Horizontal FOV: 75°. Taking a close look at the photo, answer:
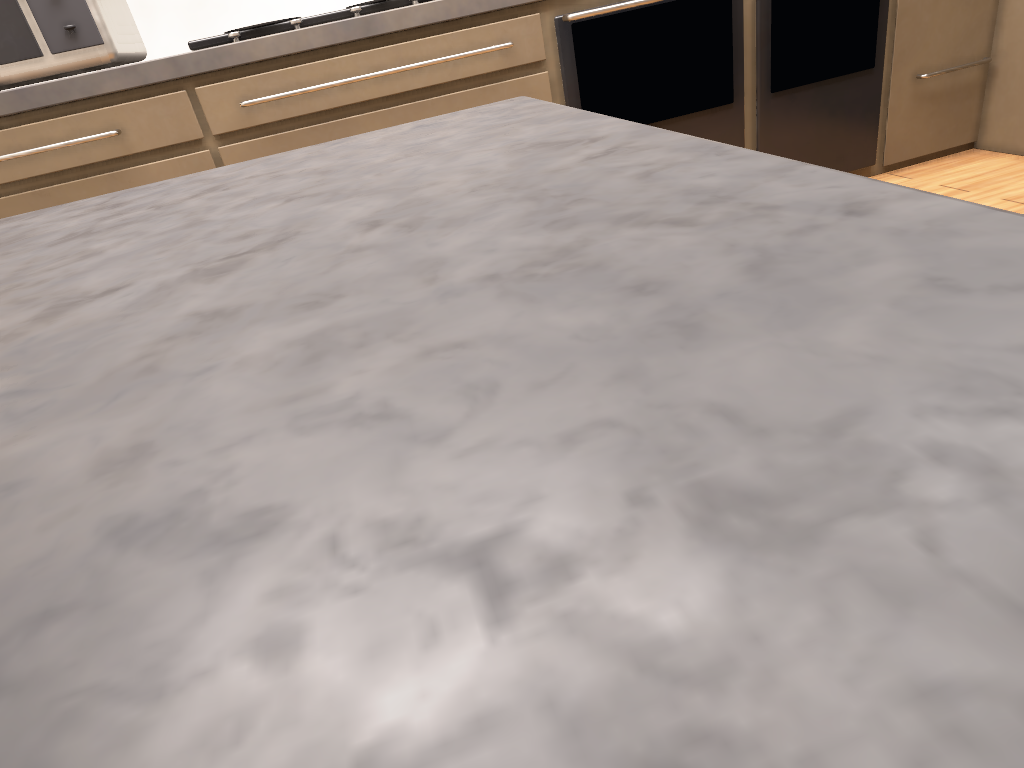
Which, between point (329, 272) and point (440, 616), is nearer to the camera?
point (440, 616)

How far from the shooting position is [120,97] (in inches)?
75.69

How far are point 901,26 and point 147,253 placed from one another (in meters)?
2.86

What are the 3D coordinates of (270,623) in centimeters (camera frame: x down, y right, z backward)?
(5.4, -5.4, -15.0)

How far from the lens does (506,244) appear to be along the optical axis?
0.35m

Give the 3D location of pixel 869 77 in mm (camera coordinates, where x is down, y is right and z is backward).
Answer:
(-1144, 1334, -2485)

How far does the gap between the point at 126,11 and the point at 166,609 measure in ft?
8.43

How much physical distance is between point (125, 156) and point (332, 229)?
6.366ft

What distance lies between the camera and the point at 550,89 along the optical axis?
2215 millimetres

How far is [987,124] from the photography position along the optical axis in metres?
2.69

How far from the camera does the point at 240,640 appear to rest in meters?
0.15

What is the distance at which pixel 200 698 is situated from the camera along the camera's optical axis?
0.14m

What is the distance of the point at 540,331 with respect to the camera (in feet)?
0.84

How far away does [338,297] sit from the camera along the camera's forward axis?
0.33 meters

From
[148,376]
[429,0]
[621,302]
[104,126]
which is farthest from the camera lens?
[429,0]

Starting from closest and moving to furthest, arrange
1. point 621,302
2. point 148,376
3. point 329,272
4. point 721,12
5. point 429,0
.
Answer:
point 621,302
point 148,376
point 329,272
point 429,0
point 721,12

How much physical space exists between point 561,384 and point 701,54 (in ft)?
7.96

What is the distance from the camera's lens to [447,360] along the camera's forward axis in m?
0.25

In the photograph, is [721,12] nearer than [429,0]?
No

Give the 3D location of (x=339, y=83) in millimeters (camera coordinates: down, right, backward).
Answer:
(-902, -518, -1998)

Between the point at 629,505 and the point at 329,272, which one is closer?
the point at 629,505

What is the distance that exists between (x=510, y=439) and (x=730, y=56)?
2.52 metres

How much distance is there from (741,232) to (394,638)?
0.801 feet
